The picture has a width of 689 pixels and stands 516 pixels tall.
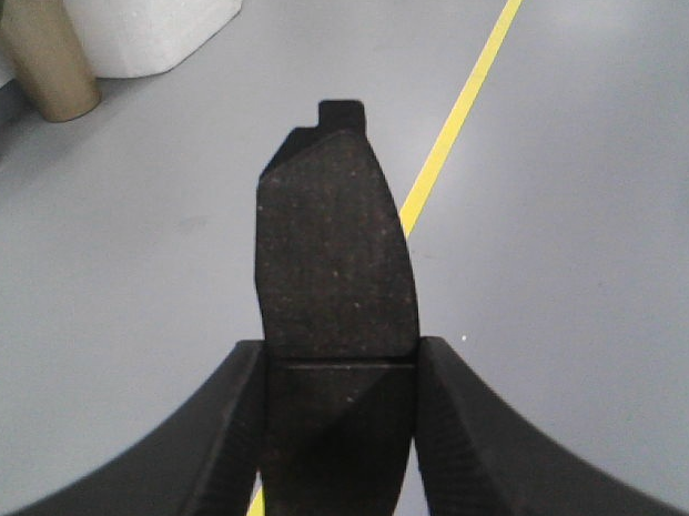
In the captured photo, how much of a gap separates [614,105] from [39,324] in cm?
177.0

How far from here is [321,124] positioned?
0.396 feet

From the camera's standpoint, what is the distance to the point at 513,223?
144.8 cm

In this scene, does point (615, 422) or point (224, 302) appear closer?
point (615, 422)

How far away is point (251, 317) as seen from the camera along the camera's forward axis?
1322mm

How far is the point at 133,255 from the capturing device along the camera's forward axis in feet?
4.97

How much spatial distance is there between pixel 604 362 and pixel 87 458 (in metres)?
1.08

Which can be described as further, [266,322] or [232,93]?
[232,93]

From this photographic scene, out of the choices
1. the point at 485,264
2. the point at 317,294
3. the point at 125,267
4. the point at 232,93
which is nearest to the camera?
the point at 317,294

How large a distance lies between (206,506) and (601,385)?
3.963 feet

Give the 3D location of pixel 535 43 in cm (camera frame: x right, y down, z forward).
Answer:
(70.8, -79.7, 203.9)

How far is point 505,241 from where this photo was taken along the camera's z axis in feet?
4.62

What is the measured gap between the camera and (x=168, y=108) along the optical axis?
2.02 m

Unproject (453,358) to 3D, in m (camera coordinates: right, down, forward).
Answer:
(0.021, 0.019, 0.107)

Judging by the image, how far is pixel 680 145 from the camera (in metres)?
1.58

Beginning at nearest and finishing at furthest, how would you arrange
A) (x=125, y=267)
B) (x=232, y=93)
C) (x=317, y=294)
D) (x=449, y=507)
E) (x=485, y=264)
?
(x=449, y=507) → (x=317, y=294) → (x=485, y=264) → (x=125, y=267) → (x=232, y=93)

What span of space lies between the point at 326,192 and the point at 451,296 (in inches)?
48.39

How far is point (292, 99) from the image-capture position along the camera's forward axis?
1964 mm

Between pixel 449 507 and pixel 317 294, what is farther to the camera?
pixel 317 294

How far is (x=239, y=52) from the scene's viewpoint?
2.25 m

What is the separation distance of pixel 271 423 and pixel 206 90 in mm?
2130

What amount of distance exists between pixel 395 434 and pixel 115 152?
194.9cm

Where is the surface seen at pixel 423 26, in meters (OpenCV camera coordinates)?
(0.321, -0.950, 2.234)
